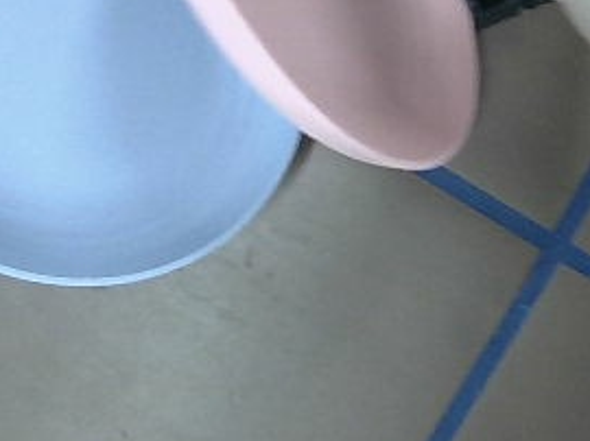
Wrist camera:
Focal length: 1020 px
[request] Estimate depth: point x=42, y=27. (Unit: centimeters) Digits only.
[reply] 45.3
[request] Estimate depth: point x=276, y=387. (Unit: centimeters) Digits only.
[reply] 50.3
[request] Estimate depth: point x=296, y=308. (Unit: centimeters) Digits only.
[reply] 49.4
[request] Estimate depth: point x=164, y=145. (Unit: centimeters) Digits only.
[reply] 45.7
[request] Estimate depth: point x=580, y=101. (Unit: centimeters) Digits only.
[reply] 46.4
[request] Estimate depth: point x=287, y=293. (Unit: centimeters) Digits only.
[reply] 49.3
